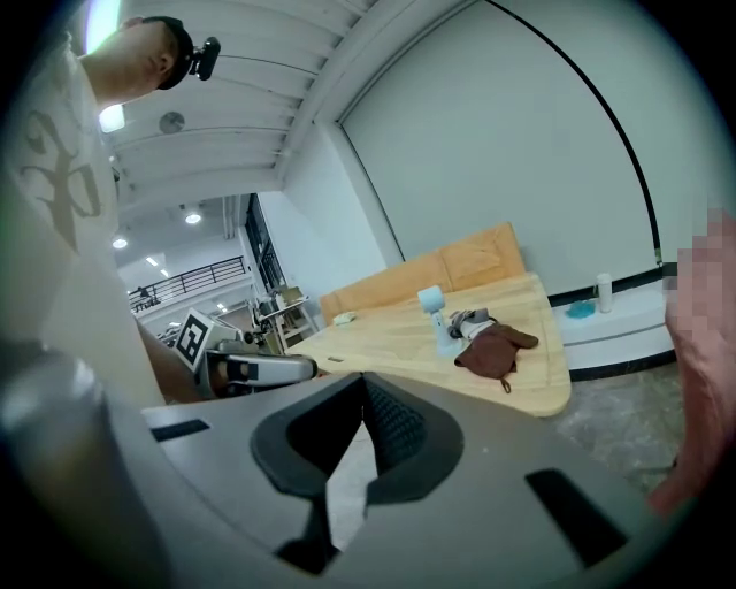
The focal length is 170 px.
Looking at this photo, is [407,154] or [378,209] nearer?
[407,154]

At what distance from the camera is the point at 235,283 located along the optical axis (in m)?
5.16

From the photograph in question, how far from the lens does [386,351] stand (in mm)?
578

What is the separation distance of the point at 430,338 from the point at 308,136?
2.20 m

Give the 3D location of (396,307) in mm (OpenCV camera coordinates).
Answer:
(207, 129, 1162)

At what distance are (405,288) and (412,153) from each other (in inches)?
40.12

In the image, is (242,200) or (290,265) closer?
(290,265)

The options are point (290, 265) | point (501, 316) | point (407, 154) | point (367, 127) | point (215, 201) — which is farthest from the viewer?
point (215, 201)

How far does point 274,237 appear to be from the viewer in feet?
9.76

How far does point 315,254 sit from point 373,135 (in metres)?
1.42

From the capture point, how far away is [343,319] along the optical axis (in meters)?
1.32

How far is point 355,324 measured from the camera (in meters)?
1.15

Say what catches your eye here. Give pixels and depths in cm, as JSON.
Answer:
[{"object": "cloth", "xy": [495, 349], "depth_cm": 29.3}, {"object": "fan", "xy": [436, 312], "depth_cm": 41.5}]

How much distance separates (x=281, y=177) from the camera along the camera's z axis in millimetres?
2044

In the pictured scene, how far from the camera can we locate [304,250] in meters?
2.25

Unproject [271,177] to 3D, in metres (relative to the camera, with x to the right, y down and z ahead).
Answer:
(-1.306, -1.550, 2.005)

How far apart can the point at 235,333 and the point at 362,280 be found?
1325 millimetres

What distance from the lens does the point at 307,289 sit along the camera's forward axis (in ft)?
8.34
